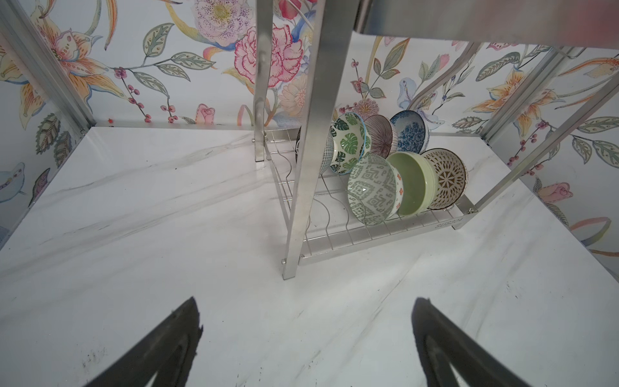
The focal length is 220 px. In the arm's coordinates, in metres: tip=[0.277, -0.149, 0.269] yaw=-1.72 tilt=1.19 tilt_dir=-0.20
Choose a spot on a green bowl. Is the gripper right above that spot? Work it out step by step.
Green bowl: at (415, 188)
Spot straight below the gripper: (276, 367)
Error right in the image ≈ 0.218 m
Error up in the image ≈ 0.226 m
Image right, in the arm's axes = (cos(yaw), sin(yaw)) = (cos(-1.72), sin(-1.72)) = (-0.149, -0.989)
Image up, in the arm's axes = (-sin(yaw), cos(yaw)) = (0.989, -0.149)
Move = error right · image right + error up · image up = 0.218 · (-0.149, -0.989) + 0.226 · (0.989, -0.149) = (0.191, -0.249) m
Target = tip + move = (0.277, -0.149) + (0.191, -0.249) = (0.468, -0.398) m
Distance to move = √(0.191² + (-0.249)²) = 0.314 m
Lined up (within 0.02 m)? 0.314 ≥ 0.02, so no
